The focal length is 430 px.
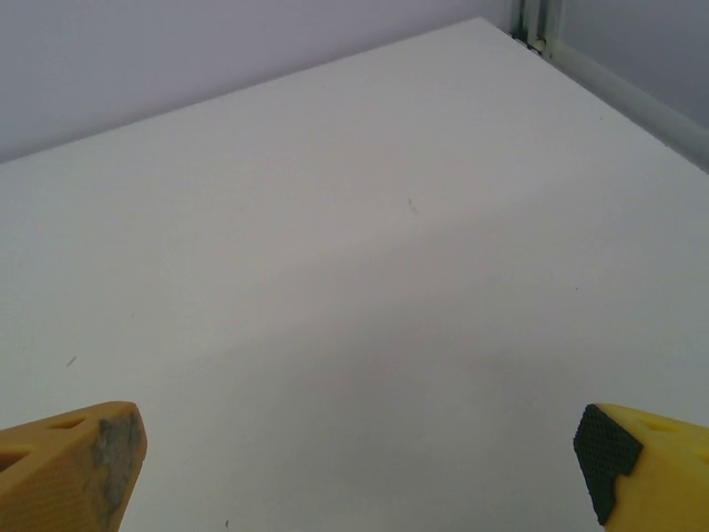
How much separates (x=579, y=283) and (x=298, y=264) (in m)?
0.145

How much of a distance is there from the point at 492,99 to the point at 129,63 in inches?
12.57

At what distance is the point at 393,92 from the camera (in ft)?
1.170

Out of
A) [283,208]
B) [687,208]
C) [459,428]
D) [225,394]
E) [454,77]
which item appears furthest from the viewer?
[454,77]

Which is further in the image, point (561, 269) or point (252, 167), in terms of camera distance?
point (252, 167)

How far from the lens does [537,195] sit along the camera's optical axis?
0.809 feet

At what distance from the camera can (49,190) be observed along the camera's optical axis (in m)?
0.356

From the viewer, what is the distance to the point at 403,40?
1.387ft

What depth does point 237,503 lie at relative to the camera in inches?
6.52

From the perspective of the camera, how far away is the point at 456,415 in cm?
17.3

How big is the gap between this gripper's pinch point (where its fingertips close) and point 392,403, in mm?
91

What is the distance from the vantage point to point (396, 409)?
0.179 meters

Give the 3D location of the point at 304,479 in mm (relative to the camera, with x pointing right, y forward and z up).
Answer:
(-21, 167, -83)

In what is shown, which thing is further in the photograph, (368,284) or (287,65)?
(287,65)

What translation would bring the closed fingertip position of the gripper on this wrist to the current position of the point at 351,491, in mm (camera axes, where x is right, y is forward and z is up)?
(-3, 68, -49)

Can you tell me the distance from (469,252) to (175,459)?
0.169 m

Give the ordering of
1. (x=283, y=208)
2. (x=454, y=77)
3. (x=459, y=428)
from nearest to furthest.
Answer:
1. (x=459, y=428)
2. (x=283, y=208)
3. (x=454, y=77)

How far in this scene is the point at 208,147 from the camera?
0.352 meters

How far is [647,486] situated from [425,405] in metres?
0.109

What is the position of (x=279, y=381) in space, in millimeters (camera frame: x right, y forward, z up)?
(-35, 198, -53)

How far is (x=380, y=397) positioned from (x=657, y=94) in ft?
1.117

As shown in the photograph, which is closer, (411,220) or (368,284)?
(368,284)

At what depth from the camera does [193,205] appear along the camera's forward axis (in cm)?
30.2

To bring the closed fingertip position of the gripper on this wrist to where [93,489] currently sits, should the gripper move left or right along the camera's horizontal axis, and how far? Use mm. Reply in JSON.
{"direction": "left", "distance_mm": 50}

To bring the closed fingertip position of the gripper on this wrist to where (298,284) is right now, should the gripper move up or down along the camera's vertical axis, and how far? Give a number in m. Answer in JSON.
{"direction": "up", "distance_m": 0.025}

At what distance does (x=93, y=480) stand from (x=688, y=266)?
237 mm

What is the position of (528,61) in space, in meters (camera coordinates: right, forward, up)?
(0.141, 0.351, 0.167)
